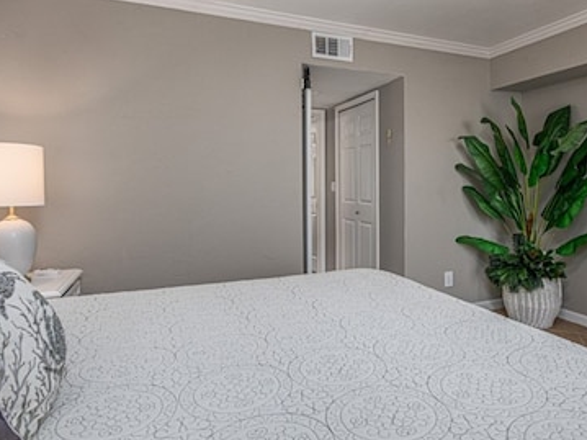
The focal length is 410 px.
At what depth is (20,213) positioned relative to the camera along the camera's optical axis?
2.47m

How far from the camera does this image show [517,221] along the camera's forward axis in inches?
124

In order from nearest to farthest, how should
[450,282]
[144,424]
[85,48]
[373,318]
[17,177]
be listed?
[144,424] → [373,318] → [17,177] → [85,48] → [450,282]

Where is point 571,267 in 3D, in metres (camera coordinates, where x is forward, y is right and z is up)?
(3.19, 2.32, -0.38)

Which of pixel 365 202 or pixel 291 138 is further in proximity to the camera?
pixel 365 202

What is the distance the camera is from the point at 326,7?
264 cm

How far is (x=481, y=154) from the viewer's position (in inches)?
123

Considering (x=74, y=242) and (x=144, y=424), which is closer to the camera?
(x=144, y=424)

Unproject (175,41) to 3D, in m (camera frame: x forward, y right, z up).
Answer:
(2.61, -0.73, 1.15)

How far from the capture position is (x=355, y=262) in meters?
4.26

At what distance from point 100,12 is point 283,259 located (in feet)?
6.33

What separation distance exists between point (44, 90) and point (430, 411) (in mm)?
2583

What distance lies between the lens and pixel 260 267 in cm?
291

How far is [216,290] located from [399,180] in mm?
2021

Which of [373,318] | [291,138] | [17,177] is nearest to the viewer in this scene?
[373,318]

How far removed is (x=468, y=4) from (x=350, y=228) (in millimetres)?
2442

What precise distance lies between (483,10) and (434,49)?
64 cm

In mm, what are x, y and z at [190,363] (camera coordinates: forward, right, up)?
(1121, -257, -366)

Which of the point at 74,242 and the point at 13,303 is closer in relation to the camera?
the point at 13,303

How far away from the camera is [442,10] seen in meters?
2.61

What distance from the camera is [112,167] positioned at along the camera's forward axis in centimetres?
257

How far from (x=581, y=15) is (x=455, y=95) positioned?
1037 mm

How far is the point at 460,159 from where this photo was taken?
338 cm
